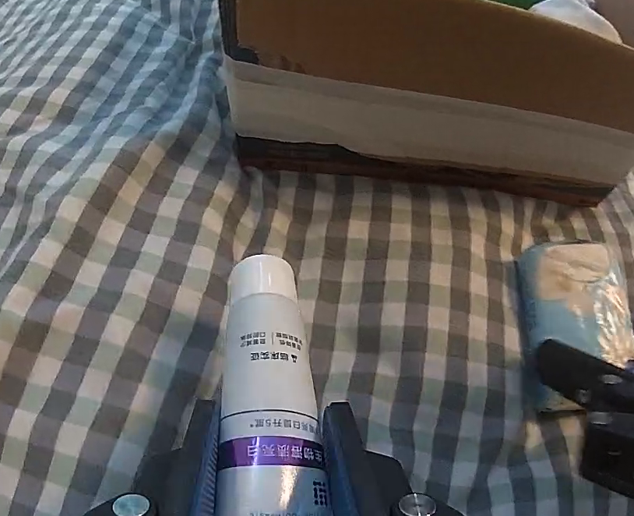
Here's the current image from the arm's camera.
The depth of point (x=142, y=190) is 187 millimetres.
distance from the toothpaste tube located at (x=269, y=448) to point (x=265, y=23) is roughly 141 millimetres
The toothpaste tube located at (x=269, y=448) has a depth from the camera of 100 millimetres.
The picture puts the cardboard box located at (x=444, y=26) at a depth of 156 millimetres.
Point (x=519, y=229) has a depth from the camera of 227 millimetres.
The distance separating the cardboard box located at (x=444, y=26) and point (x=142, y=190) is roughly 134 millimetres.
